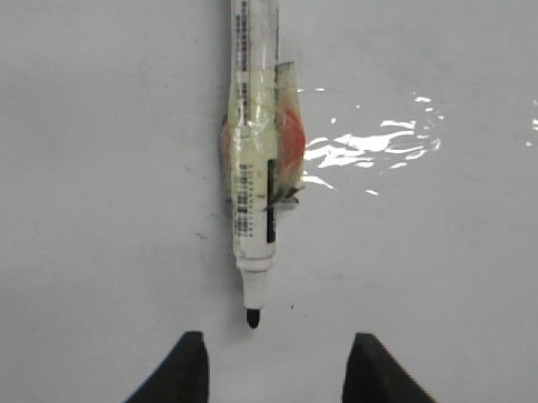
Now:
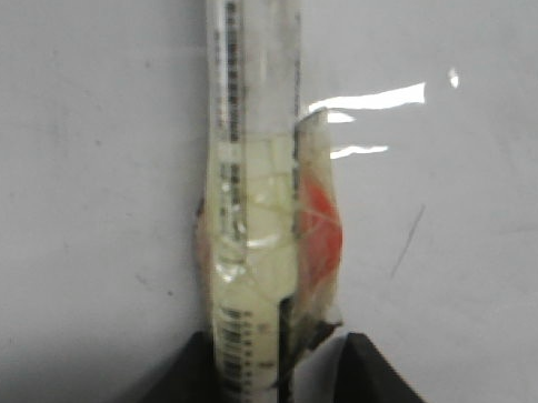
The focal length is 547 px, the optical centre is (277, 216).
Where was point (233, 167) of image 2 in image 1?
[244, 84]
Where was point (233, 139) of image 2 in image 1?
[244, 69]
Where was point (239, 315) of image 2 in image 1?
[246, 167]
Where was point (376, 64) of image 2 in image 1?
[323, 44]
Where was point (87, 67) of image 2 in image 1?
[162, 43]
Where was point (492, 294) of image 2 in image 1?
[398, 184]
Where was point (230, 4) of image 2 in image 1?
[243, 2]
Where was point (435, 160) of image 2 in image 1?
[359, 100]
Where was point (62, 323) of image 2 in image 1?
[141, 194]
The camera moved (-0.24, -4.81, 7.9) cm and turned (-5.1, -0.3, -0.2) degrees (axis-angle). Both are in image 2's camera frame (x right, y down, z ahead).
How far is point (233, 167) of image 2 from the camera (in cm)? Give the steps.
In image 1: (244, 84)
Lens distortion: small
Without the rotation = (244, 84) rotated by (5.1, 0.3, 0.2) degrees = (247, 31)
Parallax in y = 31 - 167 = -136 px
Pixels from centre = 31 - 216 = -185 px
Depth = (focal length * move down - pixels from centre * move ahead) / parallax = (547 * (-4.81) - (-185) * 7.9) / (-136) = (-2631.07 - (-1461.5)) / (-136) = -1169.57 / (-136) = 8.6 cm
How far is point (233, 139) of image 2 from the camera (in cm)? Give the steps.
In image 1: (244, 69)
Lens distortion: small
Without the rotation = (244, 69) rotated by (5.1, 0.3, 0.2) degrees = (247, 15)
Parallax in y = 15 - 139 = -124 px
Pixels from centre = 15 - 216 = -201 px
Depth = (focal length * move down - pixels from centre * move ahead) / parallax = (547 * (-4.81) - (-201) * 7.9) / (-124) = (-2631.07 - (-1587.9)) / (-124) = -1043.17 / (-124) = 8.4 cm
